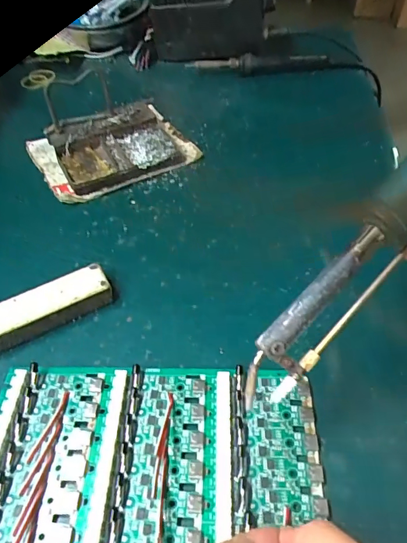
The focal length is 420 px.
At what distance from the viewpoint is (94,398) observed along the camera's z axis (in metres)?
0.255

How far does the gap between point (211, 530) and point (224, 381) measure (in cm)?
7.8

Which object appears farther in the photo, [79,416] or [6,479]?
[79,416]

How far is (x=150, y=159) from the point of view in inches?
15.85

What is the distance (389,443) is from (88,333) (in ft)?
0.653

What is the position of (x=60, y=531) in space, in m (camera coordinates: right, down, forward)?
(-0.071, 0.129, 0.209)

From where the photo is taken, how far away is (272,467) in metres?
0.228

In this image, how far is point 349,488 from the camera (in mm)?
223

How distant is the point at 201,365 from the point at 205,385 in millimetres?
17

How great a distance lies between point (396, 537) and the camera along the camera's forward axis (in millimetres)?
207

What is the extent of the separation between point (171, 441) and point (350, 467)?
99 mm

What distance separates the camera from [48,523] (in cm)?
21.1

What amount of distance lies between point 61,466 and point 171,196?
0.242m

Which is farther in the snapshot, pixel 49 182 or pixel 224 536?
pixel 49 182

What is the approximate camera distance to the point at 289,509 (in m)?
0.214

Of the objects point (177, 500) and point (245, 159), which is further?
point (245, 159)

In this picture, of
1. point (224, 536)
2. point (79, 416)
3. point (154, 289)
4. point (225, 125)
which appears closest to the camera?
point (224, 536)

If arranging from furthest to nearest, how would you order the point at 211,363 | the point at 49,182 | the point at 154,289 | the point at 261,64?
1. the point at 261,64
2. the point at 49,182
3. the point at 154,289
4. the point at 211,363

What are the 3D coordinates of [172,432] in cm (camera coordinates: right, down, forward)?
(-1.8, 9.2, 24.1)

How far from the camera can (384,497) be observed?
0.220 metres

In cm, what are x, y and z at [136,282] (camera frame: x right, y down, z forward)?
(-5.2, 0.9, 32.3)

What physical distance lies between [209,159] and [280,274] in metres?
0.163

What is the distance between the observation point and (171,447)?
23.5 centimetres
